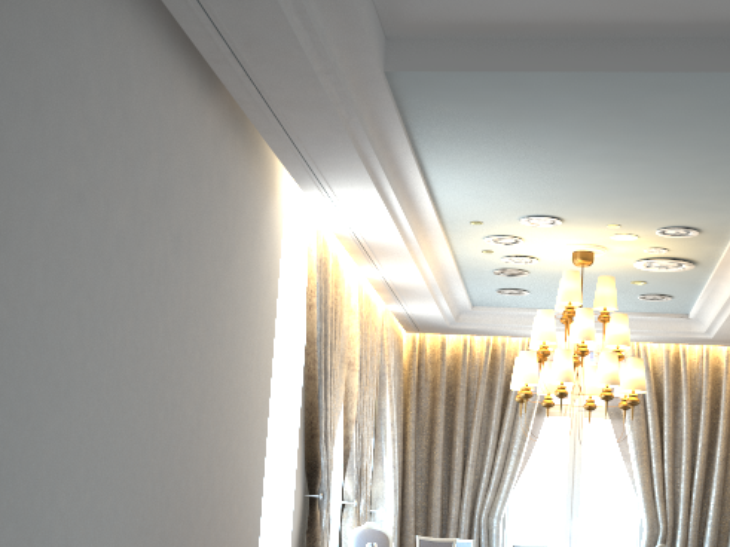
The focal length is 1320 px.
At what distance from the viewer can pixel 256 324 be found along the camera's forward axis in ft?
36.4

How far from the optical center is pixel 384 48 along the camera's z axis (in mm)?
9338

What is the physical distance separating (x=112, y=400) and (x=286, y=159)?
12.0 feet

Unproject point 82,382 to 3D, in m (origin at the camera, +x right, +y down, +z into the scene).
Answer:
(-1.54, 0.60, 7.12)

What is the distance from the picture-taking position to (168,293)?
8.63 meters

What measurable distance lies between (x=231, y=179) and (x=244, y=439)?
2.19 m

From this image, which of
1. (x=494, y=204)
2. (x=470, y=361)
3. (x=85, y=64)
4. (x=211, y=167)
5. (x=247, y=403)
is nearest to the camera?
(x=85, y=64)

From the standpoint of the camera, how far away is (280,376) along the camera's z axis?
43.1ft

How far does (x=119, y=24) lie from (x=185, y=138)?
1.43 meters

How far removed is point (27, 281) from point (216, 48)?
8.38 ft

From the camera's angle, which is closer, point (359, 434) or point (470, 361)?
point (359, 434)

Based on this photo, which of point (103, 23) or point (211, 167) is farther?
point (211, 167)

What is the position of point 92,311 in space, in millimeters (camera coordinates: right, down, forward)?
(-1510, 210, 7256)

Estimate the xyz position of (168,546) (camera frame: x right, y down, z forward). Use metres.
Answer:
(-1.33, 1.85, 8.78)

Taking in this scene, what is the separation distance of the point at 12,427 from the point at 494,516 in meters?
13.2

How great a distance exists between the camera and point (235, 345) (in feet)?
34.2

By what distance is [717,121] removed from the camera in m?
10.00

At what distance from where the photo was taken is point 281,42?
8.18 metres

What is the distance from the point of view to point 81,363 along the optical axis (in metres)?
7.09

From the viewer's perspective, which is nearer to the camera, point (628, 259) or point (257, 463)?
point (257, 463)

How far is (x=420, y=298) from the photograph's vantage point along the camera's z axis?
653 inches

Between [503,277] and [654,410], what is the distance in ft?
12.9

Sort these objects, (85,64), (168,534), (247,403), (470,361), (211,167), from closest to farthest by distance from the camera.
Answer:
(85,64), (168,534), (211,167), (247,403), (470,361)
